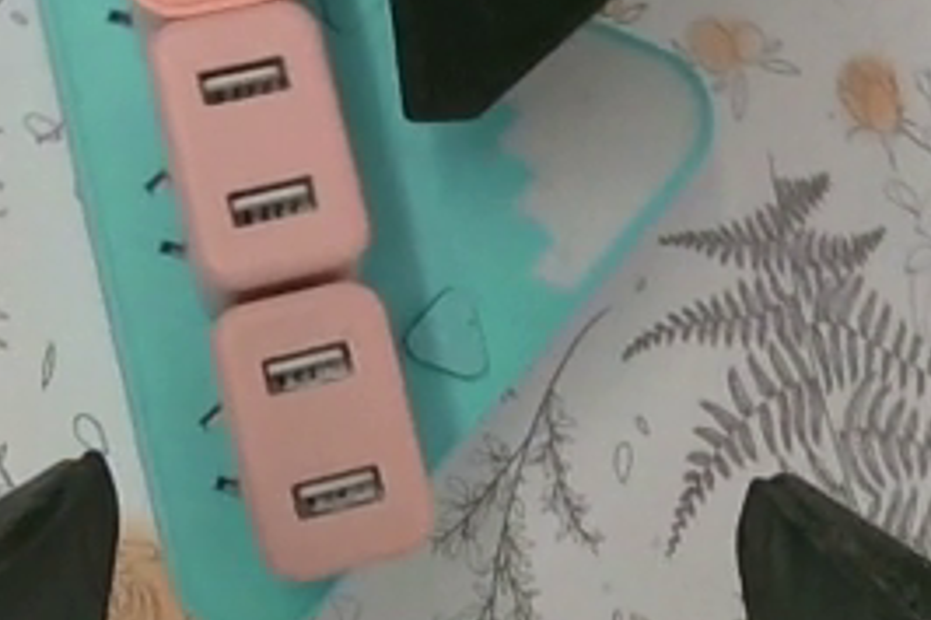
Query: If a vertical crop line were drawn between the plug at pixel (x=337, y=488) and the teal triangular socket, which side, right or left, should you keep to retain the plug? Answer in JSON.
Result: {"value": "left"}
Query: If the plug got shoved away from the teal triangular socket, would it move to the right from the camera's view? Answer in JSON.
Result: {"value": "no"}
